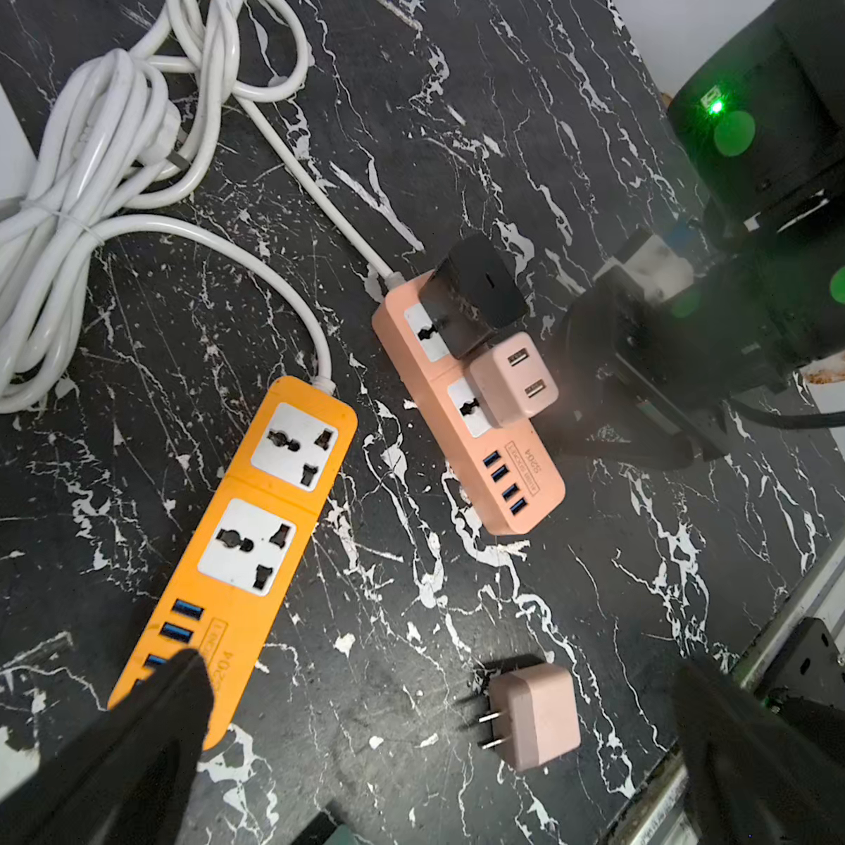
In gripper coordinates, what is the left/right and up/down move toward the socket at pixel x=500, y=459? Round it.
right 3 cm, then down 6 cm
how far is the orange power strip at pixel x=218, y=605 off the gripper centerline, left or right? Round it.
left 10 cm
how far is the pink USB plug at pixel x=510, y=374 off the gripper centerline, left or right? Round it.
right 3 cm
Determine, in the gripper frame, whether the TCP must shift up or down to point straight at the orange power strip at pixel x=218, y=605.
down
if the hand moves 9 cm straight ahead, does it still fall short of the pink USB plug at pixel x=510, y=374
yes
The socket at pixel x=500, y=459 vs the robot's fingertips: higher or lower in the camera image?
higher
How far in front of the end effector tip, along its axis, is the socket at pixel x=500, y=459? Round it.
18 cm
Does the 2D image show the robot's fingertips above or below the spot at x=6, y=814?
above
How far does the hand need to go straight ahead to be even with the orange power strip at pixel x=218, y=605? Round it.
9 cm
